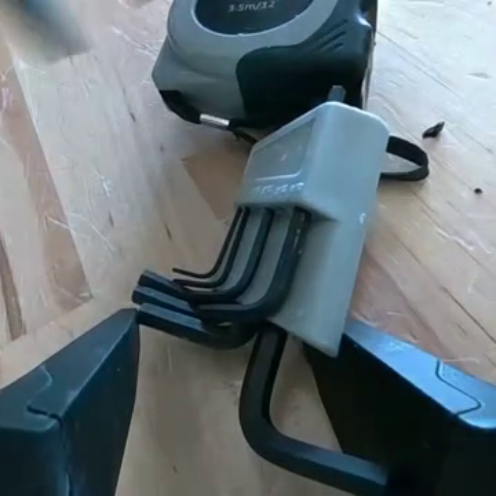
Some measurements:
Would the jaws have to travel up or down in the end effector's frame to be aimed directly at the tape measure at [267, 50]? up
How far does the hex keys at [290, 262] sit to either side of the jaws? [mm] 11mm right
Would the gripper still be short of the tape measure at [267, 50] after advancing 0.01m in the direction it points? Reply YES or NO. YES
